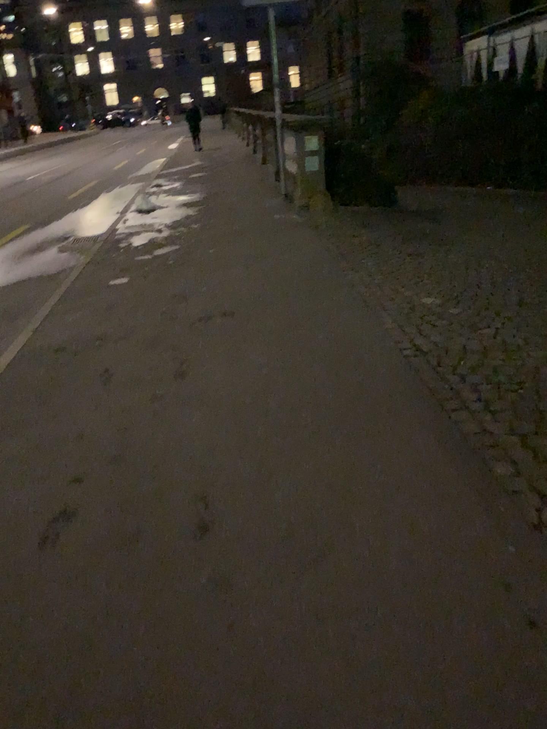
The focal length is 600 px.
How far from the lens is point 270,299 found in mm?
4445

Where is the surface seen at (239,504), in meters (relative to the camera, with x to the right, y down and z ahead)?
(-0.12, 0.55, 2.24)

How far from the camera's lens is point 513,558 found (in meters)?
1.83

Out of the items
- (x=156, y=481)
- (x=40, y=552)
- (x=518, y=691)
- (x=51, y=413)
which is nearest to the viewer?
(x=518, y=691)

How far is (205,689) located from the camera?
1533 millimetres

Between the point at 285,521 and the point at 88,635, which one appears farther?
the point at 285,521

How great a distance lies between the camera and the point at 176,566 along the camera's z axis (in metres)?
1.96

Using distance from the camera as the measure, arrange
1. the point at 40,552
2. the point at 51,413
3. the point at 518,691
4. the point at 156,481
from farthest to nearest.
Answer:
the point at 51,413, the point at 156,481, the point at 40,552, the point at 518,691

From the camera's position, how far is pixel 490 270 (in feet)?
15.3

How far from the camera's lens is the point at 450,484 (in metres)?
2.20

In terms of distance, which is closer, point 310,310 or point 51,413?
point 51,413

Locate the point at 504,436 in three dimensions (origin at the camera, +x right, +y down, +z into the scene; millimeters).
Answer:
(952, 325, 2480)

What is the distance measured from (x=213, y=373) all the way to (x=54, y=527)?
1333mm

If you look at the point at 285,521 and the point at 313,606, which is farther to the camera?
the point at 285,521

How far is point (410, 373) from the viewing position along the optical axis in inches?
122

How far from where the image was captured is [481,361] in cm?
314

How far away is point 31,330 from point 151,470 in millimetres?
2432

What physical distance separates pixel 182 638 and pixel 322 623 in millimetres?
393

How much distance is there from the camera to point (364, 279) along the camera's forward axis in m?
4.68

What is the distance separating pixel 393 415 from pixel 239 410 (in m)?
0.73

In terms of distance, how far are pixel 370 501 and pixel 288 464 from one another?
0.42m

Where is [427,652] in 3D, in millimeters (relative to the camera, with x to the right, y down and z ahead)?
(402, 766, 1565)

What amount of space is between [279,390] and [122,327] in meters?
1.62
